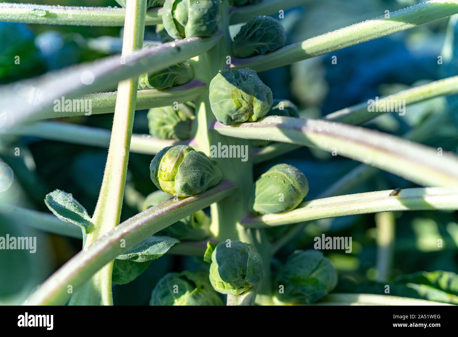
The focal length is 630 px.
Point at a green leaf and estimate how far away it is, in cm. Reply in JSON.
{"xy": [149, 249], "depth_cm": 31.3}
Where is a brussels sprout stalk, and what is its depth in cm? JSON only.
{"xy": [242, 298], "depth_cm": 32.5}
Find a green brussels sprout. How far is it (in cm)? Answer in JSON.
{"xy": [185, 289], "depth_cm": 35.0}
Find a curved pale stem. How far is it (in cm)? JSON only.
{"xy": [121, 242], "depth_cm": 27.2}
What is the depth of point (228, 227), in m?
0.36
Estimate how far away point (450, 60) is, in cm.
46.4
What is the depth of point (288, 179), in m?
0.34
